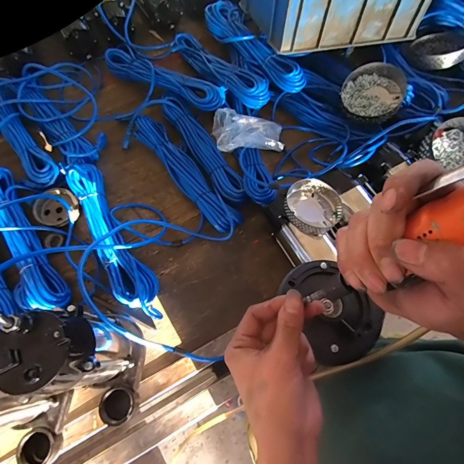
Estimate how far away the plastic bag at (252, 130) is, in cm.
67.1
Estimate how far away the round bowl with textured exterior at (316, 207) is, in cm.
56.8
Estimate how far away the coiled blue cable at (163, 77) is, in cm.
74.9
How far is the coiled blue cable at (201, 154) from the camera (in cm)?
68.2
